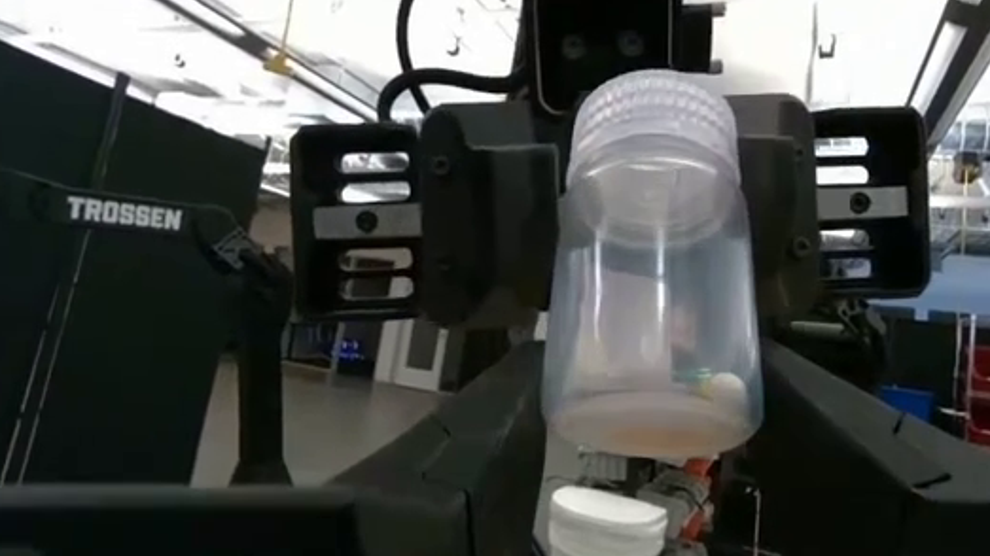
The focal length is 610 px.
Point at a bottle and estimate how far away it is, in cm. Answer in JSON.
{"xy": [650, 394], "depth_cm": 8.0}
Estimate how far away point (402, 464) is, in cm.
6.2
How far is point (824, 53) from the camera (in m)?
3.06
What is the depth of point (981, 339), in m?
3.85
